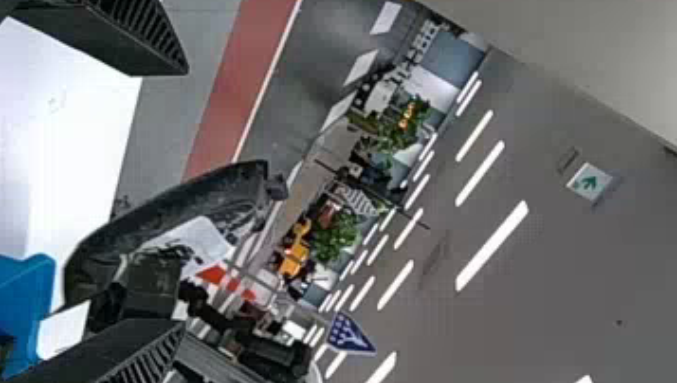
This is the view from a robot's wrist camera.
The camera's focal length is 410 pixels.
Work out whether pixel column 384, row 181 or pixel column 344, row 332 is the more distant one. Pixel column 384, row 181
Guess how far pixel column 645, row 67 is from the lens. Approximately 1.86 metres
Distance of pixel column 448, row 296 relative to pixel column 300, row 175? Approximately 3.75 metres
